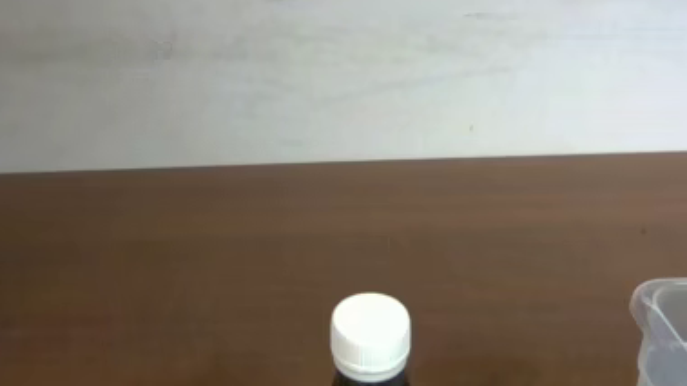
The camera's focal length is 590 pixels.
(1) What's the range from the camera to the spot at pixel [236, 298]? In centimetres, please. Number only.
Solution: 41.7
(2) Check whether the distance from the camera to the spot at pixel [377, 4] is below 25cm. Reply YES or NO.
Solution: NO
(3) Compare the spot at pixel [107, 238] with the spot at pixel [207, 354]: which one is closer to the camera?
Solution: spot at pixel [207, 354]
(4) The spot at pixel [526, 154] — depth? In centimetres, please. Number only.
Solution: 63.4
